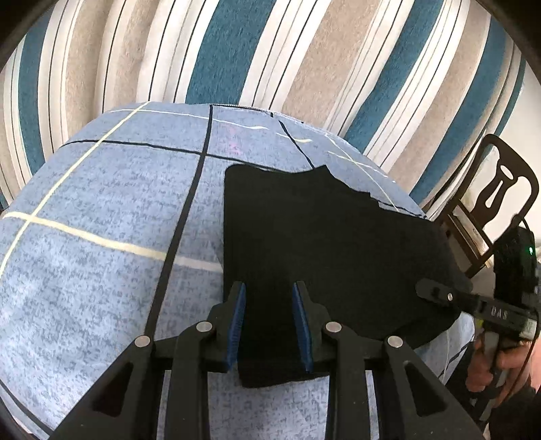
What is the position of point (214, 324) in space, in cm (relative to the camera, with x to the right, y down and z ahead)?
(-2.2, 3.9, 8.1)

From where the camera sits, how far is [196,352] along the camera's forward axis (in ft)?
0.21

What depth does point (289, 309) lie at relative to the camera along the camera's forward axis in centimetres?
12.7

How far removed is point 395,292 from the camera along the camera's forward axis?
161mm

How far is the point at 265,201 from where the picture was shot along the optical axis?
0.19 metres

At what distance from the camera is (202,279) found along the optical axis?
5.25 inches

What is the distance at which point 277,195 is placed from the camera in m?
0.20

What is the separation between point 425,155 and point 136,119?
84.3cm

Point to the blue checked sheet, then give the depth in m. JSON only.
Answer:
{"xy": [101, 210], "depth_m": 0.136}

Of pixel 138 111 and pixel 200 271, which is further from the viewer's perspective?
pixel 138 111

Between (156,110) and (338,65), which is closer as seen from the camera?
(156,110)

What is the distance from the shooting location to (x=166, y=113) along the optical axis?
310mm

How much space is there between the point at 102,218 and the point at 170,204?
0.207ft

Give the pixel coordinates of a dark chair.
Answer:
(492, 198)

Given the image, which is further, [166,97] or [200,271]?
[166,97]

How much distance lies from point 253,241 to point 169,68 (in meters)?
0.50

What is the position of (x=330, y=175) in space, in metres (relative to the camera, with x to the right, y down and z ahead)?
(0.083, -0.073, 0.254)

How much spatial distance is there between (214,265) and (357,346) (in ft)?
0.36

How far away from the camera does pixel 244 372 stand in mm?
97
